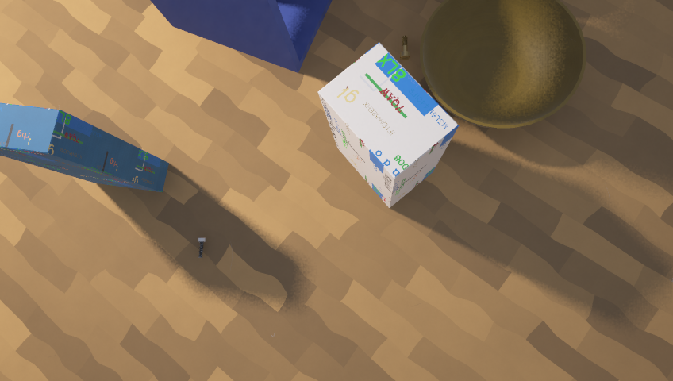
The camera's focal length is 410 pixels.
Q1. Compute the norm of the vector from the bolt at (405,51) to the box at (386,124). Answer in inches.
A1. about 7.9 inches

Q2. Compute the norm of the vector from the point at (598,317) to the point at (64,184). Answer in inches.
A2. about 24.1 inches

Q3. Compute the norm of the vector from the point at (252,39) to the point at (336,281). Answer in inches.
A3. about 11.1 inches

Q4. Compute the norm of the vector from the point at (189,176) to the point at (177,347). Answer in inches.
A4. about 7.5 inches

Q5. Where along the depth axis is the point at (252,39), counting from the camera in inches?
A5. about 17.8 inches

